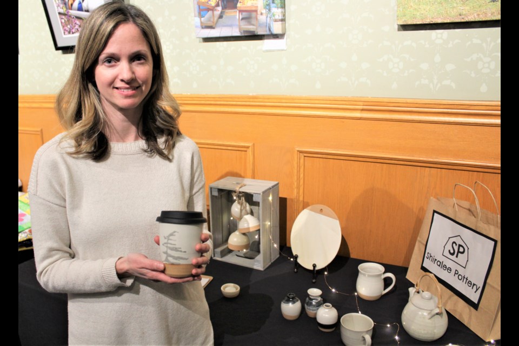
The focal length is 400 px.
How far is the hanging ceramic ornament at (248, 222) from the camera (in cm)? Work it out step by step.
Edge pixels: (237, 224), (259, 224)
Real size: about 8.6 cm
Apparent size = 259 - 237 = 22 px
Distance from the camera = focal length * real size / apparent size = 400 * 8.6 / 22 = 156.4 cm
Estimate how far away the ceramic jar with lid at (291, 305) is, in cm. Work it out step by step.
Edge pixels: (291, 292), (291, 320)
Real size: about 8.8 cm
Apparent size = 320 - 292 = 28 px
Distance from the camera = focal length * real size / apparent size = 400 * 8.8 / 28 = 125.7 cm
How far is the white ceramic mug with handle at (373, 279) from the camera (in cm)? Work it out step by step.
Edge pixels: (356, 281), (396, 281)
Real size: about 13.5 cm
Apparent size = 396 - 356 = 40 px
Distance from the camera = focal length * real size / apparent size = 400 * 13.5 / 40 = 135.0 cm
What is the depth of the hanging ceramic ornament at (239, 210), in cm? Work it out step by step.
Edge pixels: (230, 210), (251, 210)
Real size: about 8.4 cm
Apparent size = 251 - 230 = 21 px
Distance from the camera = focal length * real size / apparent size = 400 * 8.4 / 21 = 160.0 cm
